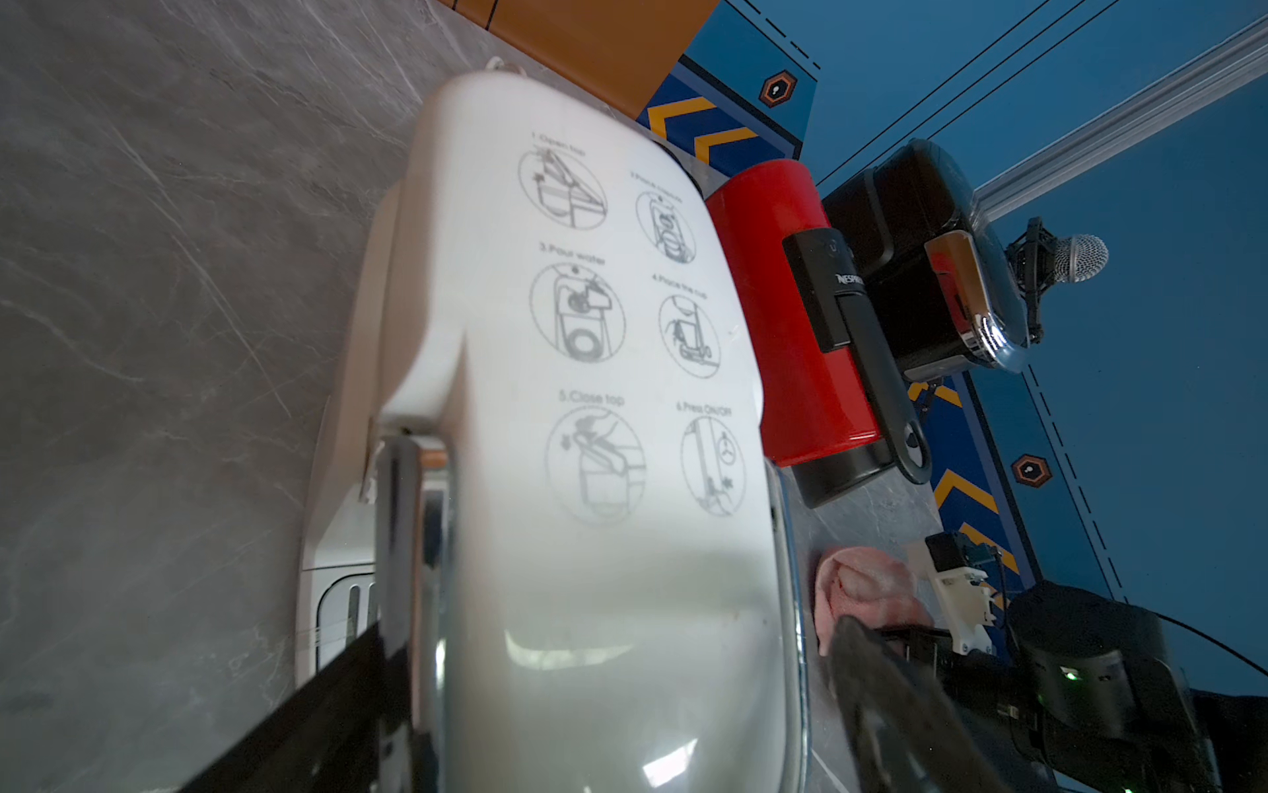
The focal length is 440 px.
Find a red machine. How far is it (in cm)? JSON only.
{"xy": [839, 419], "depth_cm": 25.5}
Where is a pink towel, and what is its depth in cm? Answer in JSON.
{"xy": [865, 585], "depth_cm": 45.1}
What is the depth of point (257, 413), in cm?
25.1
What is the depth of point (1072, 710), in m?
0.288
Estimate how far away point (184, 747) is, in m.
0.197
